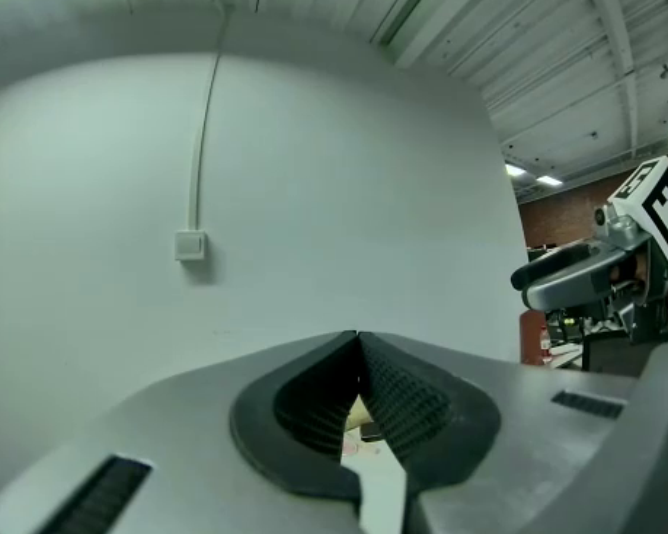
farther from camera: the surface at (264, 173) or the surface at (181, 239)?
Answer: The farther one is the surface at (264, 173).
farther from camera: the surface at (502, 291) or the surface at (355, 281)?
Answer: The farther one is the surface at (502, 291).
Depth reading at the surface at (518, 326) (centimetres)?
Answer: The camera is 125 cm from the surface at (518, 326).
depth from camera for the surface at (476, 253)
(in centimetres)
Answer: The camera is 110 cm from the surface at (476, 253).
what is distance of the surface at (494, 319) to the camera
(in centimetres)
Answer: Looks like 114 cm.
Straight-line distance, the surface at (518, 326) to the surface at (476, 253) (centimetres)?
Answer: I'd say 72 cm.
